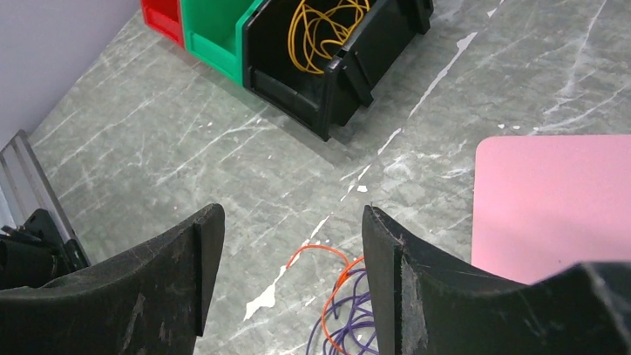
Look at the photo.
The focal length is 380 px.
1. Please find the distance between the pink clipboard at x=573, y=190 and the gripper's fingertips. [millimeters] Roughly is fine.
219
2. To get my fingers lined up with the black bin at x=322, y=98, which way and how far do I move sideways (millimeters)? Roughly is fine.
18 to the right
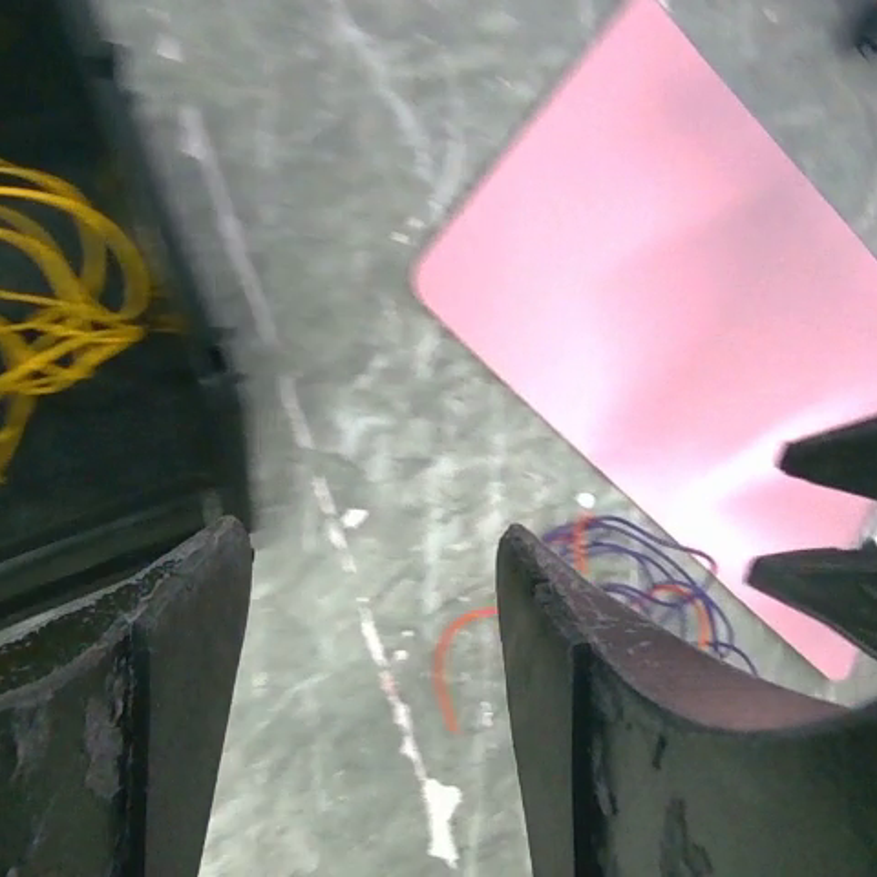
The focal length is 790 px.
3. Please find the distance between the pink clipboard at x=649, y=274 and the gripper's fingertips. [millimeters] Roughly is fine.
288
